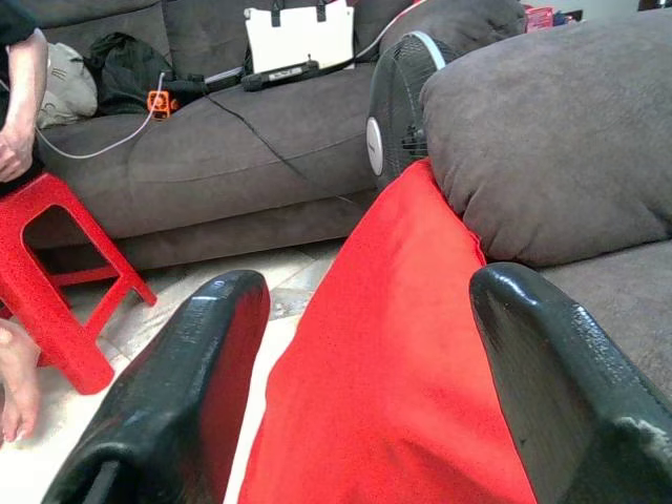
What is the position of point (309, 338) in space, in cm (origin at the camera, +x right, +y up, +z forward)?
(-3.1, -10.2, 48.8)

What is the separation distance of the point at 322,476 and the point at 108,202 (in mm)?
934

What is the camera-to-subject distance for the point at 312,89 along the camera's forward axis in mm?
997

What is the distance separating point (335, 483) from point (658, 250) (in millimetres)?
294

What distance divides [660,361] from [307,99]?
2.854 feet

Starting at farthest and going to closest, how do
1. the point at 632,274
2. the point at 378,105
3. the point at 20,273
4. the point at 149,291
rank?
1. the point at 149,291
2. the point at 20,273
3. the point at 378,105
4. the point at 632,274

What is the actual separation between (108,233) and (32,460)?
51.8 cm

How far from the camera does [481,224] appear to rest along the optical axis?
35.1 centimetres

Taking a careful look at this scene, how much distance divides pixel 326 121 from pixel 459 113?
1.895 feet

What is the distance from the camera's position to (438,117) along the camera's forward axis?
41.5 centimetres

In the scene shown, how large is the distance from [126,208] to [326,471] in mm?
918

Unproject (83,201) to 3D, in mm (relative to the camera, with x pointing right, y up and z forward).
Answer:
(-613, 118, 1019)

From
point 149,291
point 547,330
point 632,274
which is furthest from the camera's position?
point 149,291

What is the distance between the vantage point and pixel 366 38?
1.25 meters

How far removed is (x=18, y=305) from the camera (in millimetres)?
828

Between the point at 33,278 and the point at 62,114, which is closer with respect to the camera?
the point at 33,278

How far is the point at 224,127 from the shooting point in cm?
97.7

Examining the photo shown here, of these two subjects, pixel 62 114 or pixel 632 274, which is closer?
pixel 632 274

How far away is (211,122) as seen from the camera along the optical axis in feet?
3.27

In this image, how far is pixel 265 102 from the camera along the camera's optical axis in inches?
39.18

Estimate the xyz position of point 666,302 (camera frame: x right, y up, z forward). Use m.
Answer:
(0.217, -0.035, 0.277)

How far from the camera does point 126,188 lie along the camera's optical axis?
3.285 feet

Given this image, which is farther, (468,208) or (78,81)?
(78,81)
